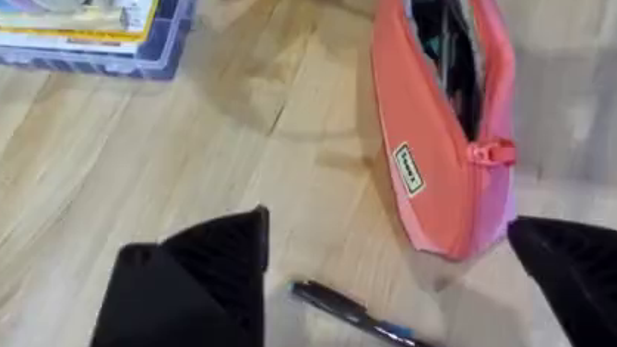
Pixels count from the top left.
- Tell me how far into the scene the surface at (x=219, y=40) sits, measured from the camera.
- I'd say 49.7 centimetres.
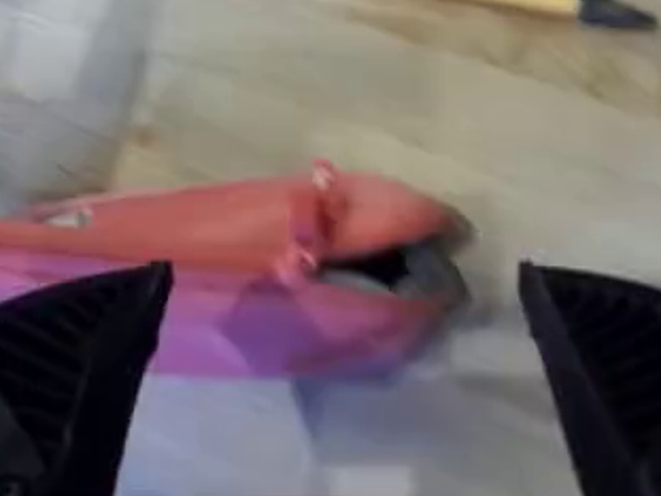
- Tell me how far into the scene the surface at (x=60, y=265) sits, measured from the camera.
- I'd say 29.3 centimetres.
